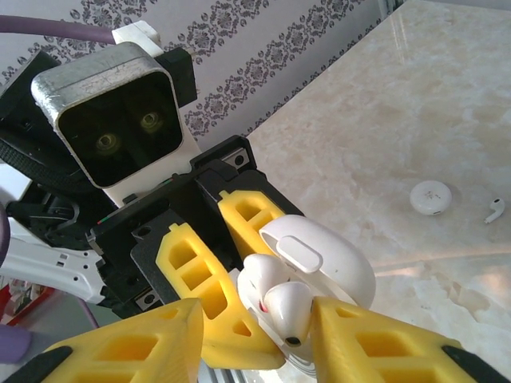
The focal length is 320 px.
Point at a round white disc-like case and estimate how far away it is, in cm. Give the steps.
Location: (431, 197)
Edges: (430, 180), (430, 215)
Apparent size = 215 - 180 = 35 px
Real size: about 4.8 cm
Depth = focal length * real size / apparent size = 320 * 4.8 / 35 = 43.9 cm
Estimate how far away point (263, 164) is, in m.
0.638
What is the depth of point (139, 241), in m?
0.135
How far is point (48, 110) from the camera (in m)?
0.097
